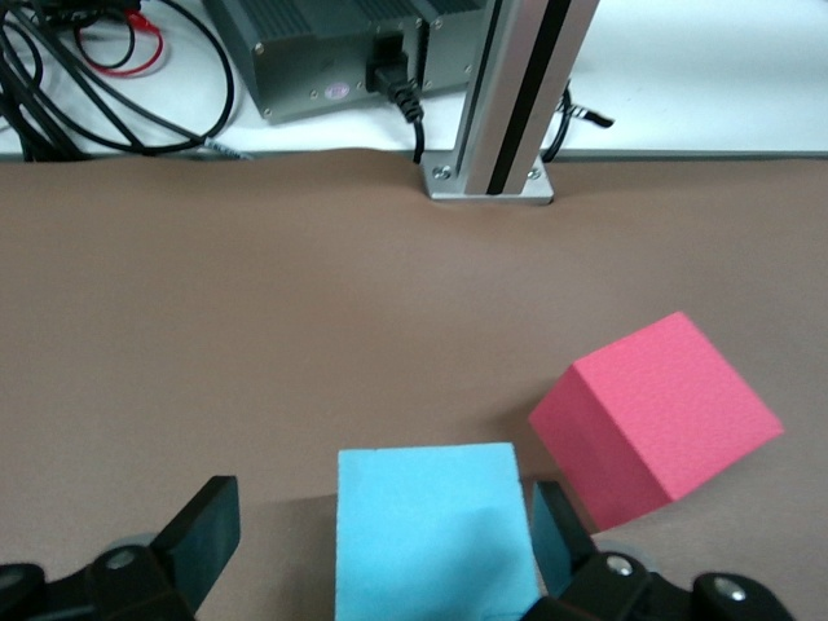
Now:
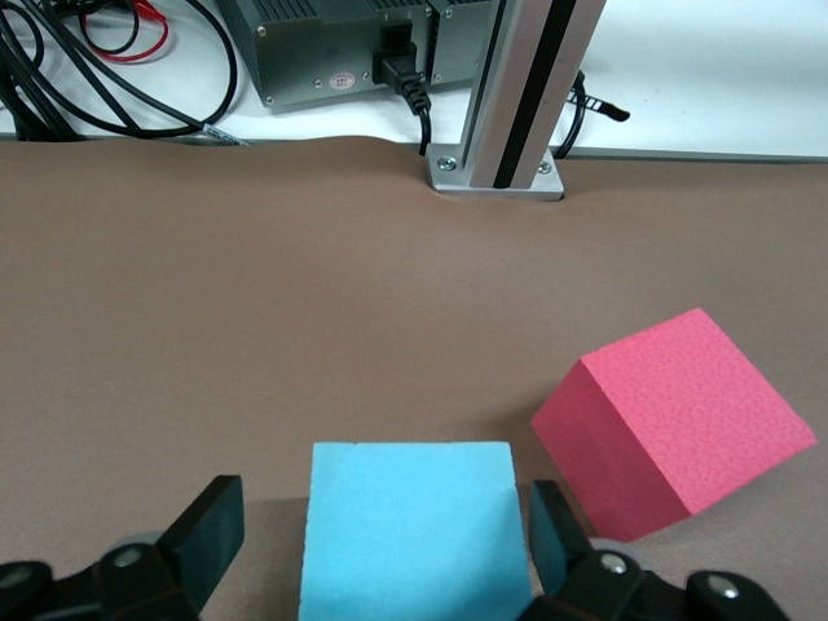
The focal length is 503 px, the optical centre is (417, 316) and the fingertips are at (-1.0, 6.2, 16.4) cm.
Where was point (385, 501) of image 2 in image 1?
[404, 500]
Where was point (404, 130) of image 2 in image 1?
[398, 136]
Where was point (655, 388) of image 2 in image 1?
[640, 388]
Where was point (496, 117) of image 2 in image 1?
[488, 130]
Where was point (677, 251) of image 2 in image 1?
[661, 251]
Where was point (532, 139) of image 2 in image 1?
[523, 149]
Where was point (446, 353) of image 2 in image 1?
[449, 356]
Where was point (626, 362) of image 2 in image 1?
[614, 365]
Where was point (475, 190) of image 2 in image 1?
[469, 198]
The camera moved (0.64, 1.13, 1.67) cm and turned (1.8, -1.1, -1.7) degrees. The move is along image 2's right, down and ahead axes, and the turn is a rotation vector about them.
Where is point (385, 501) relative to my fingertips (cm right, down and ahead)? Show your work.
In image 1: (404, 500)
Lens distortion: small
Without the rotation = (404, 500) rotated by (-1.8, 1.1, 1.7) degrees = (408, 518)
Shift in x = 408 - 385 = 23 px
Pixels from centre = 408 - 417 = -9 px
Depth = (focal length * move right - pixels from centre * move ahead) / shift = (503 * 0.64 - (-9) * 1.67) / 23 = (321.92 - (-15.03)) / 23 = 336.95 / 23 = 14.7 cm
Right of the camera = (x - centre x) * depth / focal length = (385 - 417) * 14.7 / 503 = -0.9 cm
Down from the camera = (y - centre y) * depth / focal length = (501 - 316) * 14.7 / 503 = 5.4 cm
From the fingertips = (right, down, depth) - fingertips = (-0.9, 5.4, 14.7) - (-1.0, 6.2, 16.4) = (0.1, -0.8, -1.7) cm
If I closed now, would that point be between the fingertips? yes
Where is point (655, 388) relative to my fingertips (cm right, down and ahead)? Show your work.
In image 1: (640, 388)
Lens distortion: small
Without the rotation = (640, 388) rotated by (-1.8, 1.1, 1.7) degrees = (650, 412)
Shift in y = 412 - 388 = 24 px
Pixels from centre = 412 - 316 = 96 px
Depth = (focal length * move down - pixels from centre * move ahead) / shift = (503 * 1.13 - 96 * 1.67) / 24 = (568.39 - 160.32) / 24 = 408.07 / 24 = 17.0 cm
Right of the camera = (x - centre x) * depth / focal length = (655 - 417) * 17.0 / 503 = 8.0 cm
Down from the camera = (y - centre y) * depth / focal length = (388 - 316) * 17.0 / 503 = 2.4 cm
From the fingertips = (right, down, depth) - fingertips = (8.0, 2.4, 17.0) - (-1.0, 6.2, 16.4) = (9.0, -3.8, 0.6) cm
If I closed now, would that point be between the fingertips? no
